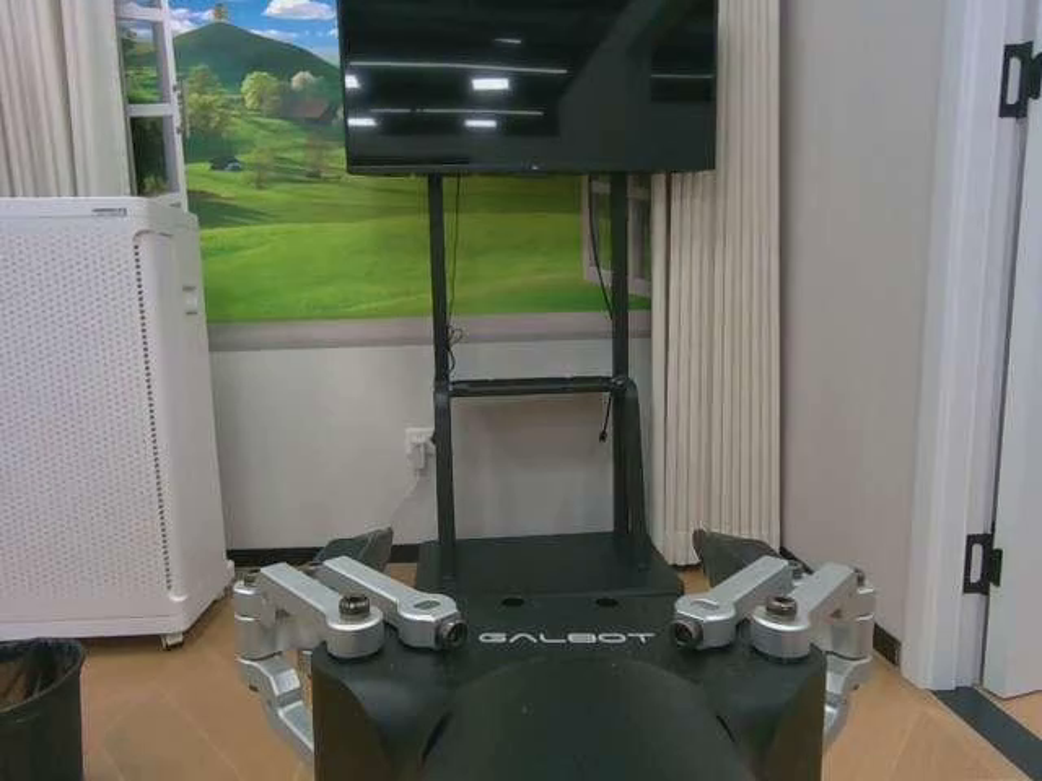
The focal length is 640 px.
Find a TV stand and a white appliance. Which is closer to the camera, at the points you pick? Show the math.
TV stand: at (546, 565), depth ≈ 177.3 cm
White appliance: at (98, 409), depth ≈ 141.2 cm
Compare the depths: 141.2 < 177.3
Closer to the camera: white appliance
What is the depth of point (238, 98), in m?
1.811
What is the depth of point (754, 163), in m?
1.753
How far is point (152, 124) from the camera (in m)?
1.809
